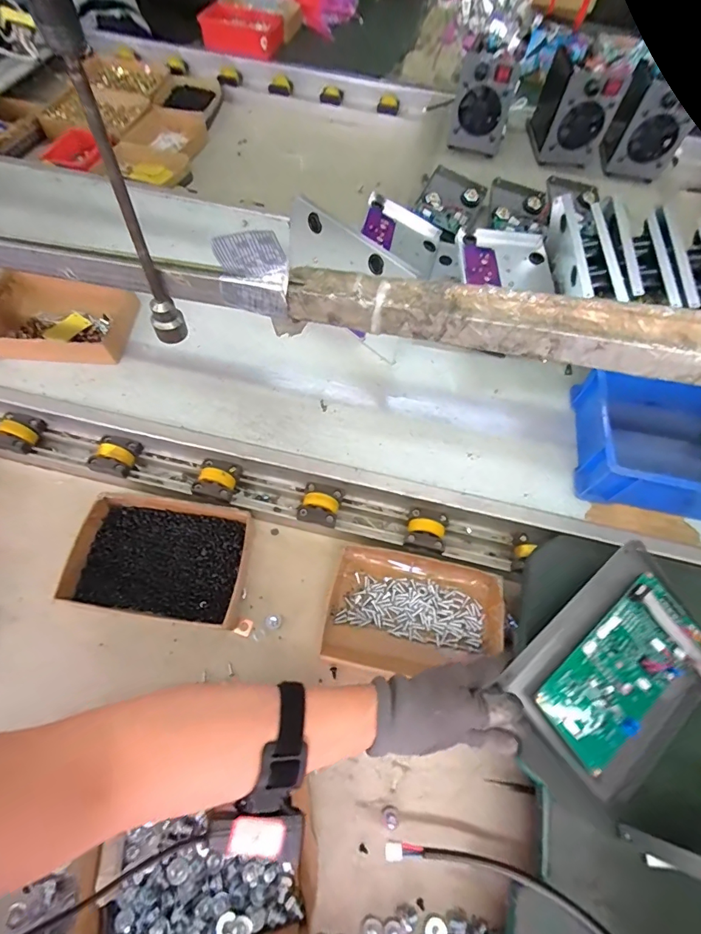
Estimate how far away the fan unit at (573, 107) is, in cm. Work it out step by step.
Opposite edges: (592, 68), (553, 166)
True size ≈ 23.2 cm
Apparent size = √((592 − 553)² + (166 − 68)²) = 105 px
Focal length ≈ 430 px
Distance from the camera = focal length × true size / apparent size = 430 × 23.2 / 105 = 95.0 cm
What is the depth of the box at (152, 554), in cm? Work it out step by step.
Opposite edges: (74, 541), (245, 573)
True size ≈ 23.1 cm
Apparent size = √((245 − 74)² + (573 − 541)²) = 174 px
Distance from the camera = focal length × true size / apparent size = 430 × 23.1 / 174 = 57.1 cm
